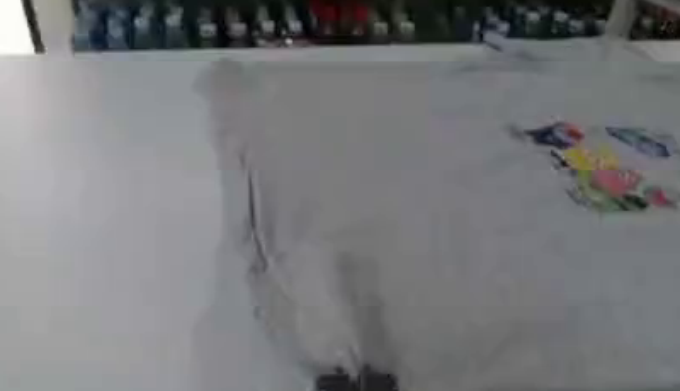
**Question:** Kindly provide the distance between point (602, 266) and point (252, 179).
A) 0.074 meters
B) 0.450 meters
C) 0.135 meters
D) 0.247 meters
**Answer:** D)

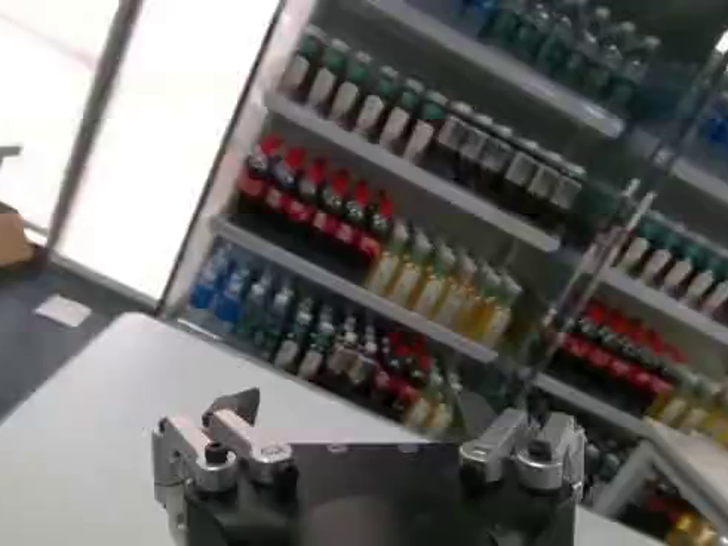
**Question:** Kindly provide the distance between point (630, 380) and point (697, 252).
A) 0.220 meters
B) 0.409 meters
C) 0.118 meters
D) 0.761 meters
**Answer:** B)

